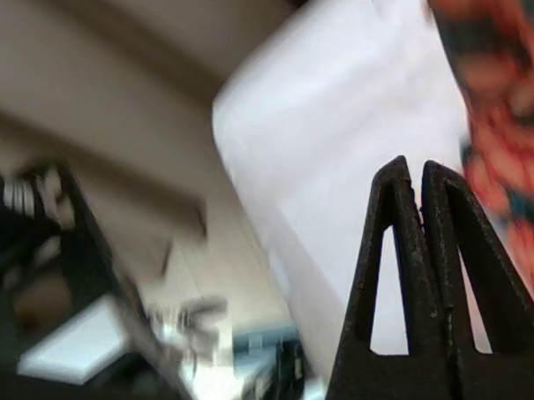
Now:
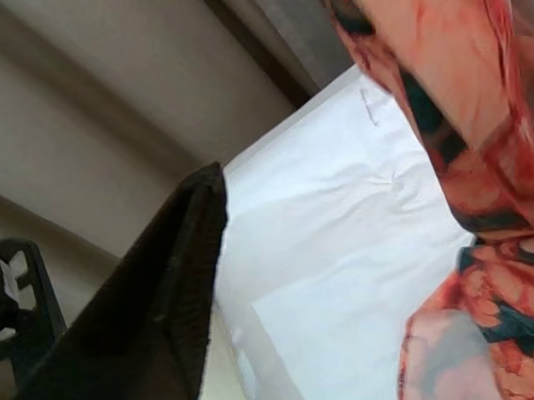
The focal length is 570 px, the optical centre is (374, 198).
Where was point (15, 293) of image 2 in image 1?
[54, 208]
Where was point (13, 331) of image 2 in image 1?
[57, 242]
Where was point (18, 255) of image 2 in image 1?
[51, 171]
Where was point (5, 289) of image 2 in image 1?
[44, 207]
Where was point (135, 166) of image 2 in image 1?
[148, 78]
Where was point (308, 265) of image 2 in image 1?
[328, 164]
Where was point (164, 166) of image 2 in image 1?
[176, 77]
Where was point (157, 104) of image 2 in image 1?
[162, 13]
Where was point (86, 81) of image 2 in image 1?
out of view
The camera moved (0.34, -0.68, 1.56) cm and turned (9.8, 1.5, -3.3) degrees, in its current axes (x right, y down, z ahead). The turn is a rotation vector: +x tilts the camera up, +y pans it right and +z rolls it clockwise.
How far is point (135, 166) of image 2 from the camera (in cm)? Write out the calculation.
In image 1: (148, 78)
Lens distortion: small
Without the rotation = (148, 78) rotated by (-9.8, -1.5, 3.3) degrees = (140, 163)
Disparity in x = 140 - 135 = 5 px, too small to triangulate
Depth by eye ~ 114.3 cm
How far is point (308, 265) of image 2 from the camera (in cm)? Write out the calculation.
In image 1: (328, 164)
Lens distortion: small
Without the rotation = (328, 164) rotated by (-9.8, -1.5, 3.3) degrees = (312, 259)
Disparity in y = 259 - 265 = -6 px, too small to triangulate
Depth by eye ~ 73.0 cm
